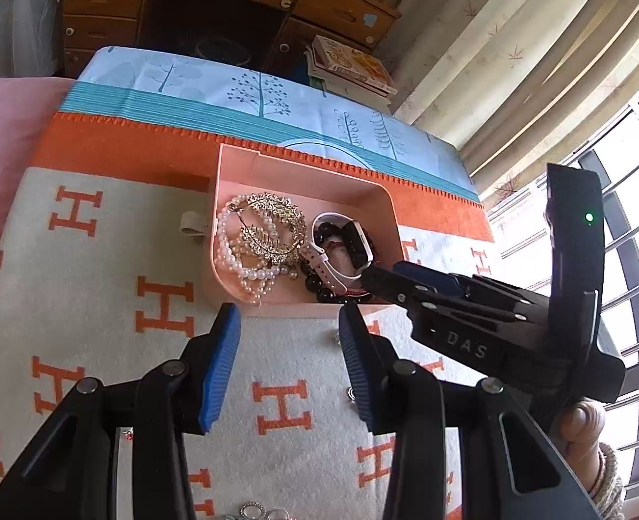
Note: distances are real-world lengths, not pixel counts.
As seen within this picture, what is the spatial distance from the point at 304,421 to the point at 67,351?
0.20 meters

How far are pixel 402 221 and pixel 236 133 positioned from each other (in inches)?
9.01

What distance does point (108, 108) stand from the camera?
9.23 inches

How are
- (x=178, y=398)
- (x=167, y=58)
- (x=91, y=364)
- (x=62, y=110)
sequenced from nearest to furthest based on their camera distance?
1. (x=178, y=398)
2. (x=91, y=364)
3. (x=62, y=110)
4. (x=167, y=58)

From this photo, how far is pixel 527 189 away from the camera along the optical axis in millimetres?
654

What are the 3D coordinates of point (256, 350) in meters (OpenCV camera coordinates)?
(-0.049, 0.074, 0.232)

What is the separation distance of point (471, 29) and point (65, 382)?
1012mm

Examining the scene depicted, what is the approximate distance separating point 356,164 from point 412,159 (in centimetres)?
13.4

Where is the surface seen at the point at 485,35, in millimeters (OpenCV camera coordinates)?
(447, -547, 522)

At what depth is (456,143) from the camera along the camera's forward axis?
28.42 inches

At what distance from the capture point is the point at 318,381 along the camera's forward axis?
24.6 centimetres

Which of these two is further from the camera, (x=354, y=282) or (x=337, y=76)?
(x=337, y=76)

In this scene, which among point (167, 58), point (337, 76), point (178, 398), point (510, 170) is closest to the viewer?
point (178, 398)

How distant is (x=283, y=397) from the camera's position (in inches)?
8.94

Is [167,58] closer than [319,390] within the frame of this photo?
No

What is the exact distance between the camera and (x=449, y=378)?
31.8 centimetres

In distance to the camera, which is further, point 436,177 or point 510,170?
point 510,170

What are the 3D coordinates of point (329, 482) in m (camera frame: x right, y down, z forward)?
(0.014, 0.198, 0.213)

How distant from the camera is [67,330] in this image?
0.16 m

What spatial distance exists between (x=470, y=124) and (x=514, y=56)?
9.09 inches

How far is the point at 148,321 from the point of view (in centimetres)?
19.8

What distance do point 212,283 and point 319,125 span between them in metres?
0.28

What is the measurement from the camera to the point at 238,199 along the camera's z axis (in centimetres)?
26.5
